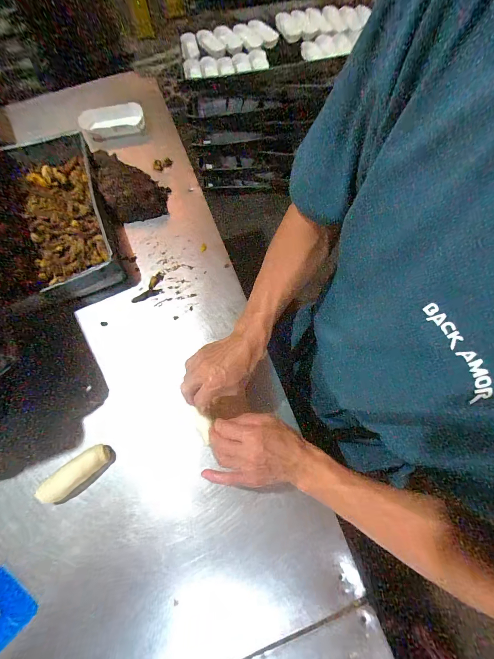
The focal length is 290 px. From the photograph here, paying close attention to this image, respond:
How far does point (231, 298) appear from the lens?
1.829ft

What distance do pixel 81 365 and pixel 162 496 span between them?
0.262 m

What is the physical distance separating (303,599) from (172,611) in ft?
0.592

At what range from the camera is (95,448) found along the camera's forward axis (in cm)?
44.4

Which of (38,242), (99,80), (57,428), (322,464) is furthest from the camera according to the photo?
(99,80)

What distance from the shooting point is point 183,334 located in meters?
0.532

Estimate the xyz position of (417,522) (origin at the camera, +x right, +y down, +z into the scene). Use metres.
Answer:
(0.175, 0.199, 0.301)

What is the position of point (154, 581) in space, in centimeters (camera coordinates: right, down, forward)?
(-12.9, 35.2, 40.8)

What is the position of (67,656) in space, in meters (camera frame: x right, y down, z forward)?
(-0.236, 0.430, 0.384)

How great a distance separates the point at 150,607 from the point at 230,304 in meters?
0.465

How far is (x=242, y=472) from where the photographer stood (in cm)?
37.5

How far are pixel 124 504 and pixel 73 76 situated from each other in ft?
3.143

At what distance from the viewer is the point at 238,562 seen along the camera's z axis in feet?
1.376

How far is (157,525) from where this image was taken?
0.431 m

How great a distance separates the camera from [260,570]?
0.418 metres

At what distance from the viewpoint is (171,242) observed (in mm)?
598

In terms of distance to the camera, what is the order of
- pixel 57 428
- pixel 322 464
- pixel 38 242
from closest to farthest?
pixel 322 464, pixel 57 428, pixel 38 242

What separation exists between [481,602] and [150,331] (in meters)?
0.528

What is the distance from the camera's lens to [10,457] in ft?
1.516

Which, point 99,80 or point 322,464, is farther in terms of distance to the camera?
point 99,80

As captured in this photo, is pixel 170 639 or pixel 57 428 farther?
pixel 57 428

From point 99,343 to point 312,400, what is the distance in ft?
1.263

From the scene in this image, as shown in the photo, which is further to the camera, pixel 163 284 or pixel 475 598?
pixel 163 284
